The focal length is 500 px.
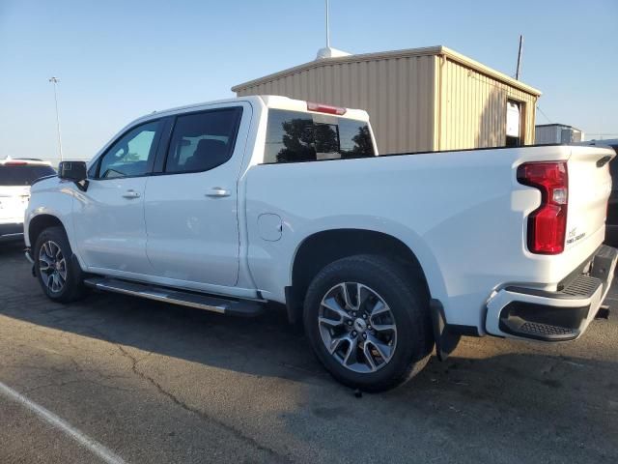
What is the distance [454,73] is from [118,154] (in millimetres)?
7240

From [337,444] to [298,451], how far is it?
0.22 metres

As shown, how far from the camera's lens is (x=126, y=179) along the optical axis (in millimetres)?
4617

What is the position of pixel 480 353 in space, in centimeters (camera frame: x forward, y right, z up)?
(388, 133, -94)

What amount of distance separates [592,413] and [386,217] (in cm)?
168

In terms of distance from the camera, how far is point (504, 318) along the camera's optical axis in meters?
2.65

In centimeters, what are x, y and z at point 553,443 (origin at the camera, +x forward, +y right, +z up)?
(264, 130, -112)

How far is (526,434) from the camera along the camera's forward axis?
107 inches

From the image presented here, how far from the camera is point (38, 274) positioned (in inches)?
224

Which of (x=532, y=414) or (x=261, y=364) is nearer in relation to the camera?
(x=532, y=414)

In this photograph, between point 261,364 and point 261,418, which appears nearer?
point 261,418

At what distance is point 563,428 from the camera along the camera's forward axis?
2781mm

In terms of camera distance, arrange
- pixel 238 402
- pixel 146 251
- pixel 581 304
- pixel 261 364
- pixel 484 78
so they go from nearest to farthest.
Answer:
pixel 581 304 < pixel 238 402 < pixel 261 364 < pixel 146 251 < pixel 484 78

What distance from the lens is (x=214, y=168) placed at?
3.93 m

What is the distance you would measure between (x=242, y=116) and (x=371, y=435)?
252 cm

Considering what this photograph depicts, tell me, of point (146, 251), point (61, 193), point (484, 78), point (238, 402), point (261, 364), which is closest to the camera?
point (238, 402)

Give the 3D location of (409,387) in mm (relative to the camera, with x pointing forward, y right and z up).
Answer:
(3330, 674, -1034)

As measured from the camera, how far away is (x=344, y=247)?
3520 millimetres

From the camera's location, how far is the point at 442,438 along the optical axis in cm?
271

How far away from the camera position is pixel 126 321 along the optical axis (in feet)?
16.2

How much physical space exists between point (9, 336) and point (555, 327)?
444cm

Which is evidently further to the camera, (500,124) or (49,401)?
(500,124)

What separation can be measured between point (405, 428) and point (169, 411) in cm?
142
